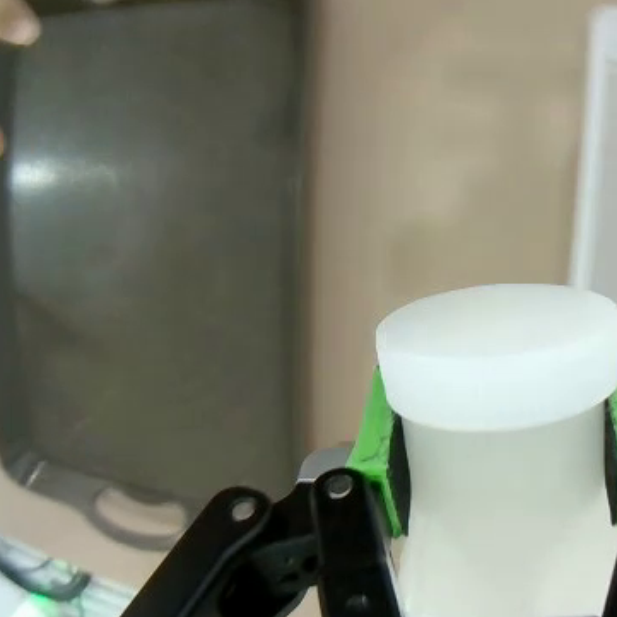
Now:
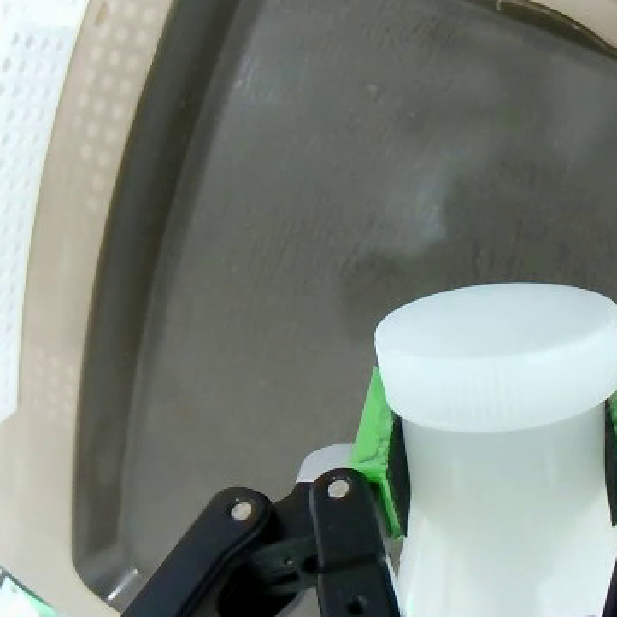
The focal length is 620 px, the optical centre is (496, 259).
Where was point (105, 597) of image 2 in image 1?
[19, 483]
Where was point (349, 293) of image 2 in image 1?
[82, 189]
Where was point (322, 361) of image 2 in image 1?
[80, 238]
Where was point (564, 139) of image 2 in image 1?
[155, 54]
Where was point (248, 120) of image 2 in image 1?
[21, 118]
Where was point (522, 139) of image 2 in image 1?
[136, 65]
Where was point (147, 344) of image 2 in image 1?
[2, 272]
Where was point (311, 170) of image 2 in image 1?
[51, 129]
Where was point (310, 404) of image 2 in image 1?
[82, 269]
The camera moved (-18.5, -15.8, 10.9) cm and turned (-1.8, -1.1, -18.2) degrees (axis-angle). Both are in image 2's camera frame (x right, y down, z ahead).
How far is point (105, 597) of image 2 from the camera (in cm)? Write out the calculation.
Same point in image 1: (19, 483)
Lens distortion: too large to triangulate
Depth by eye ~ 27.3 cm
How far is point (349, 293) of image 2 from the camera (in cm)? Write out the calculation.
Same point in image 1: (82, 189)
Lens distortion: too large to triangulate
Depth by eye ~ 25.0 cm
